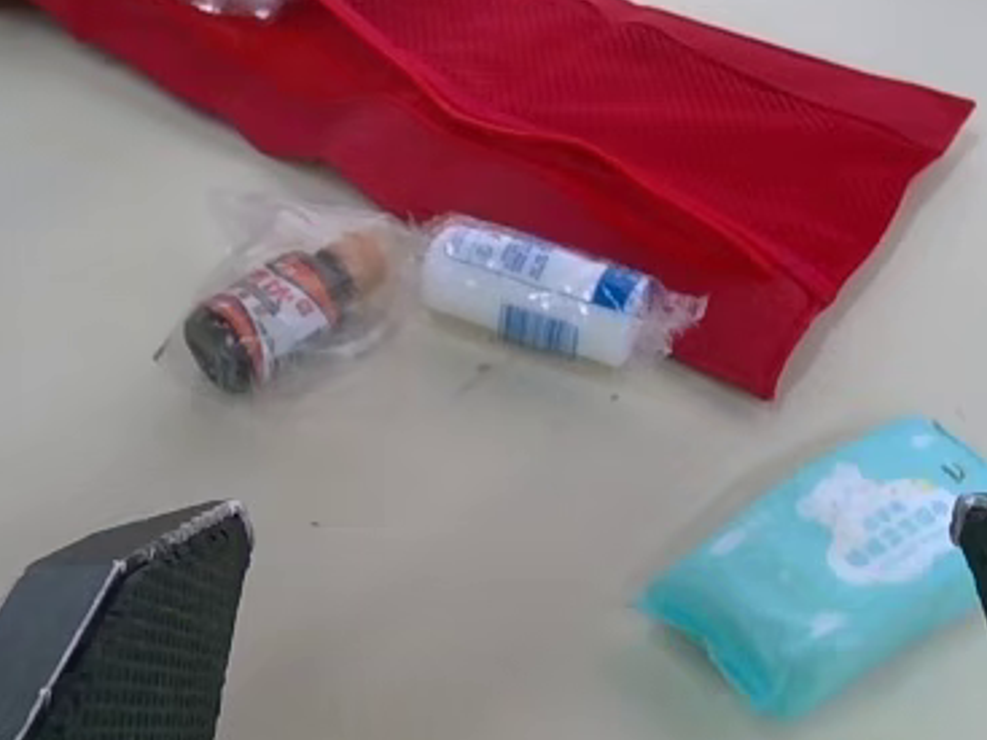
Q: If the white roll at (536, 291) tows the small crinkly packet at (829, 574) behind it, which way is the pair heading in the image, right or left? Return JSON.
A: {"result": "left"}
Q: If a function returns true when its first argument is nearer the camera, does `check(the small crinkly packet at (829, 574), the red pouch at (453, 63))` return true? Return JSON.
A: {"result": "yes"}
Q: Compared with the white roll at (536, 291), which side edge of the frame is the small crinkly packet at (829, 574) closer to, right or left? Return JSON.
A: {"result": "right"}
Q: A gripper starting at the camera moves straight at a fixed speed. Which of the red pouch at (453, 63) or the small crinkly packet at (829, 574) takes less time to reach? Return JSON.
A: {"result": "the small crinkly packet"}
